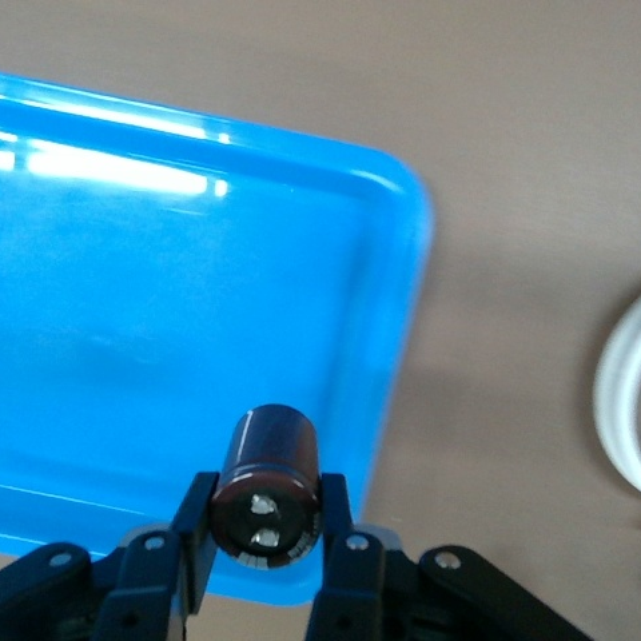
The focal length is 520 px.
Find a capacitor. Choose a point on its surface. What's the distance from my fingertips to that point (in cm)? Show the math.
Where the fingertips would meet: at (268, 521), depth: about 16.4 cm
Capacitor: at (265, 488), depth: about 13.7 cm
Forward = object depth - fingertip depth = 13.7 - 16.4 = -2.7 cm
Right of the fingertips: about 0.1 cm
Down from the fingertips: about -1.9 cm
Straight-line distance = sqrt(forward^2 + right^2 + down^2) = sqrt((-2.7)^2 + 0.1^2 + (-1.9)^2) = 3.3 cm
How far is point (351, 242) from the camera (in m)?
0.289
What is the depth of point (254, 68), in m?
0.271
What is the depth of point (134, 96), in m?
0.275
